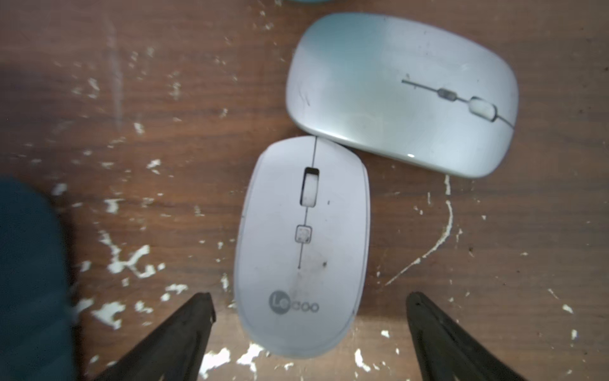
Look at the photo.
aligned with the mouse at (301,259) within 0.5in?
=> no
